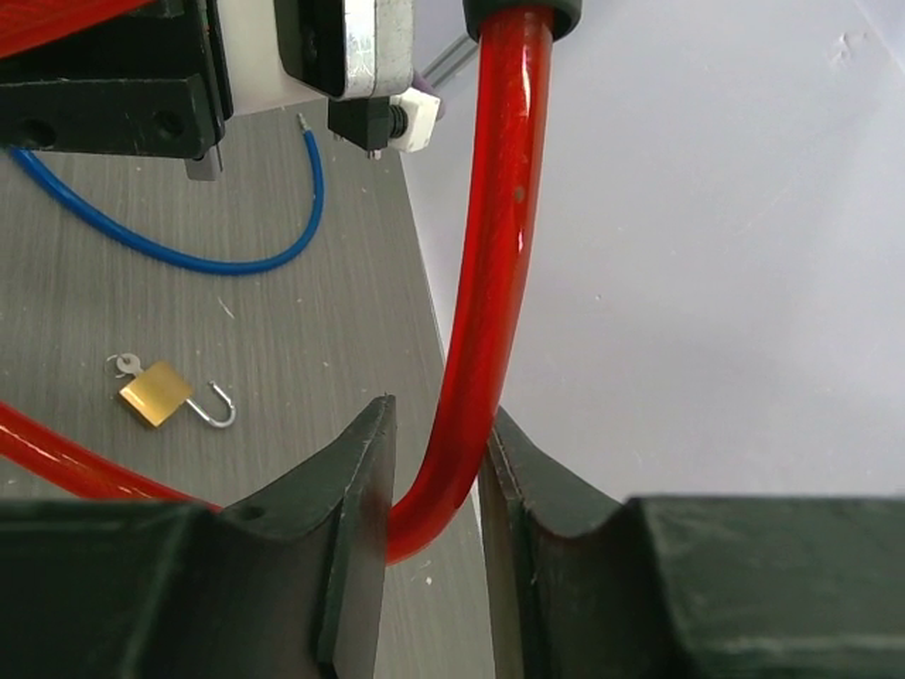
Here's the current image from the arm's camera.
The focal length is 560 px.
In the photo, the brass padlock at (159, 389) is found to the left of the gripper.
Depth-wise, along the approach, the brass padlock at (159, 389) lies in front of the fingers by 0.178 m.
